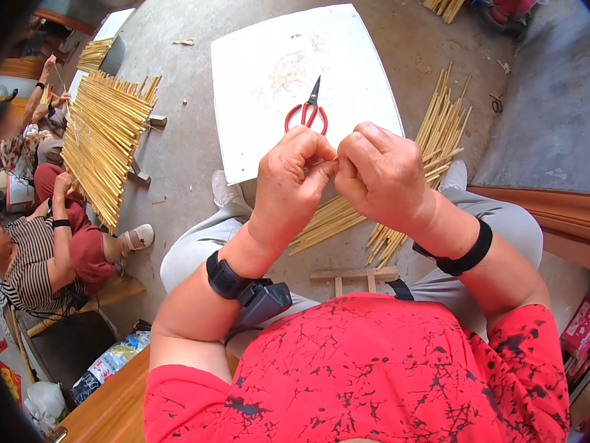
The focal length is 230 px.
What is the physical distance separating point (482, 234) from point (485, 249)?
17 mm

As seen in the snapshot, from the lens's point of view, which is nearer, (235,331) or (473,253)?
(473,253)

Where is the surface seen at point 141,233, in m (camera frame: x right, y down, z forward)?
(-0.661, 0.051, 0.806)

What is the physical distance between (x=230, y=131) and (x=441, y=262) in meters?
0.484

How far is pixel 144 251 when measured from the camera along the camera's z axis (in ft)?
2.867

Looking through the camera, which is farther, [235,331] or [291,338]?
[235,331]

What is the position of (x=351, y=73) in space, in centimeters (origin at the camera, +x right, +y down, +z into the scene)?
(12.1, -32.9, 41.6)

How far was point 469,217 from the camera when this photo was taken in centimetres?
18.8

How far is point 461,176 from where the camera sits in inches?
22.47

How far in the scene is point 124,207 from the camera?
2.745 feet

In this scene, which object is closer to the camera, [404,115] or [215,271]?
[215,271]

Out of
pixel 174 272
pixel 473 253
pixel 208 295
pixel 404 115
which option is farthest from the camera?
pixel 404 115

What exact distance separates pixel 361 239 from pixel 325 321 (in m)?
0.508

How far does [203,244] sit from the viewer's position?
33.4 cm

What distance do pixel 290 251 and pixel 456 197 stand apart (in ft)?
1.725

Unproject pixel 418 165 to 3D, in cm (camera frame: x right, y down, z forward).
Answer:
(10.4, -4.8, 16.8)

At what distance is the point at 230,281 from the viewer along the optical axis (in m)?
0.221

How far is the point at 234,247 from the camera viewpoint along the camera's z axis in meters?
0.227

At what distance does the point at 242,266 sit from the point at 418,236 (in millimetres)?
180

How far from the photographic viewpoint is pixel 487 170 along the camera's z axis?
524 millimetres

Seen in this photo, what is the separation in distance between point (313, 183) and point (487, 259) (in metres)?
0.203

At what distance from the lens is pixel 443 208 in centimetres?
19.2

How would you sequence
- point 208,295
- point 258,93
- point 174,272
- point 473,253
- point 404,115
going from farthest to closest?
point 404,115 → point 258,93 → point 174,272 → point 208,295 → point 473,253
